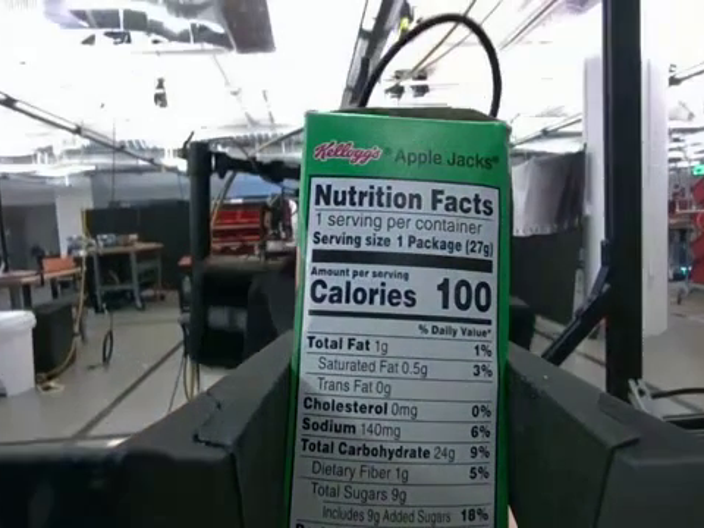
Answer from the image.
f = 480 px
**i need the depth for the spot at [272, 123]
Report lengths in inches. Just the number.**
212

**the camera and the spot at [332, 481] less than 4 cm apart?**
No.

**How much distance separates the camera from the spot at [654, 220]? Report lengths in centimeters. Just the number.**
403

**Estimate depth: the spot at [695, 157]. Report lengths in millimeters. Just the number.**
5066

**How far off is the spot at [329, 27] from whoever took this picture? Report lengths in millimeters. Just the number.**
3989

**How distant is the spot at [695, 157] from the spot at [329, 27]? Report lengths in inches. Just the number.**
161

